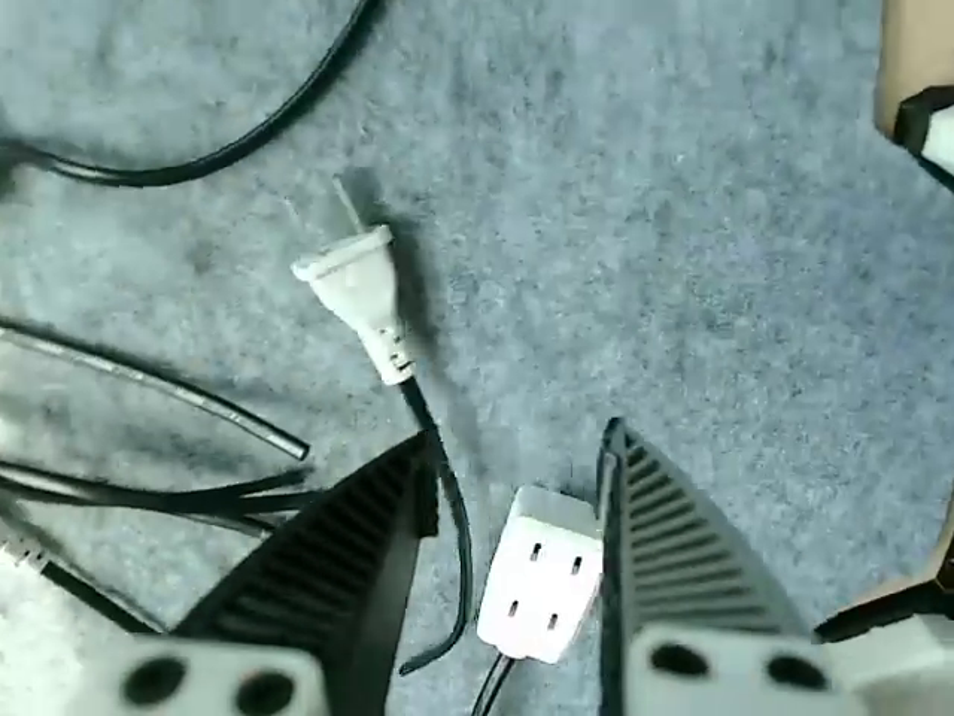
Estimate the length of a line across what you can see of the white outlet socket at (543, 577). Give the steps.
Real size: about 5.2 cm
Edge pixels: (517, 658), (570, 498)
Size in pixels = sqrt((570 - 517)^2 + (658 - 498)^2) = 169 px
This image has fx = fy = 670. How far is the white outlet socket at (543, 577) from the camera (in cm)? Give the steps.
Distance = focal length * real size / size in pixels = 670 * 5.2 / 169 = 20.6 cm
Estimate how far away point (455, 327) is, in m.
0.178
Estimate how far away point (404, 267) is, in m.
0.171
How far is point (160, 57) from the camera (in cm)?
15.1
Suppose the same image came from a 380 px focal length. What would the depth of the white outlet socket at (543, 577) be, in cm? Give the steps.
Distance = focal length * real size / size in pixels = 380 * 5.2 / 169 = 11.7 cm
